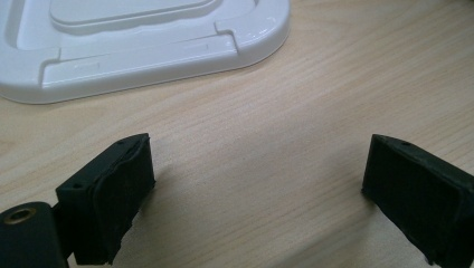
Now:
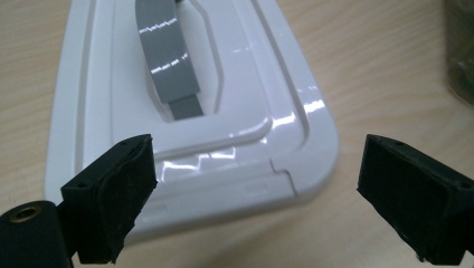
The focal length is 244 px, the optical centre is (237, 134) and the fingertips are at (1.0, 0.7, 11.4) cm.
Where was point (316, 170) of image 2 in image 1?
[262, 29]
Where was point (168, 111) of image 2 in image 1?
out of view
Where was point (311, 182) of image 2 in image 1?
[255, 40]
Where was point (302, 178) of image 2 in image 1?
[246, 36]
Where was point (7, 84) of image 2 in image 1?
out of view
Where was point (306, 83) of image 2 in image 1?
out of view
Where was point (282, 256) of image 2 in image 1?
[222, 112]
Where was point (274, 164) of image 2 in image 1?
[217, 26]
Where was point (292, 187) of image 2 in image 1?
[234, 45]
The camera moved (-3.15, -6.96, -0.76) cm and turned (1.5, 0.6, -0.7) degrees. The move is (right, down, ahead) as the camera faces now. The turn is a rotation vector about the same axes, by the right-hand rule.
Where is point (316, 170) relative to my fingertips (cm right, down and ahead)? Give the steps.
Same point in image 1: (262, 29)
Lens distortion: small
Without the rotation = (262, 29) rotated by (-1.5, -0.6, 0.7) degrees = (260, 37)
Shift in y = 37 - 170 = -133 px
Pixels from centre = 37 - 134 = -97 px
Depth = (focal length * move down - pixels from centre * move ahead) / shift = (244 * (-6.96) - (-97) * (-0.76)) / (-133) = (-1698.24 - 73.72) / (-133) = -1771.96 / (-133) = 13.3 cm
Right of the camera = (x - centre x) * depth / focal length = (316 - 237) * 13.3 / 244 = 4.3 cm
Down from the camera = (y - centre y) * depth / focal length = (170 - 134) * 13.3 / 244 = 2.0 cm
Offset = (right, down, depth) - fingertips = (4.3, 2.0, 13.3) - (1.0, 0.7, 11.4) = (3.3, 1.3, 1.9) cm
Would the fingertips close on that exact spot? maybe
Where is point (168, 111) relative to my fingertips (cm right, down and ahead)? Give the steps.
Same point in image 1: out of view, so can't triangulate
Depth ≈ 15.2 cm
Right of the camera = (x - centre x) * depth / focal length = (168 - 237) * 15.2 / 244 = -4.3 cm
Down from the camera = (y - centre y) * depth / focal length = (111 - 134) * 15.2 / 244 = -1.4 cm
Offset = (right, down, depth) - fingertips = (-4.3, -1.4, 15.2) - (1.0, 0.7, 11.4) = (-5.3, -2.1, 3.8) cm
Would the fingertips close on that exact spot? no
